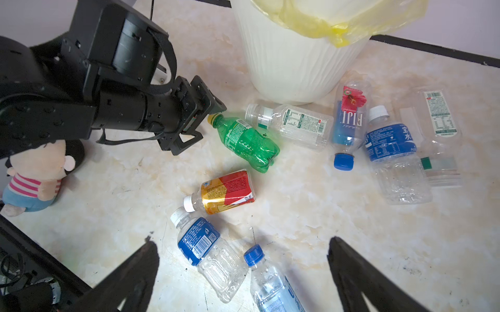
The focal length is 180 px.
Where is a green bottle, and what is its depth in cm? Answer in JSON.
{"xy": [254, 147], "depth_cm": 32.1}
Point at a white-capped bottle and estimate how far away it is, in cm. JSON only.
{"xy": [207, 250], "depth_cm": 28.5}
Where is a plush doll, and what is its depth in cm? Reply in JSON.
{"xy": [39, 167], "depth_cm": 35.5}
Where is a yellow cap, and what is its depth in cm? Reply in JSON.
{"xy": [211, 121], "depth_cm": 37.0}
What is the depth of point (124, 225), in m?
0.38
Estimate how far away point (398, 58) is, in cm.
38.3
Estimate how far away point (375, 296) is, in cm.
6.3
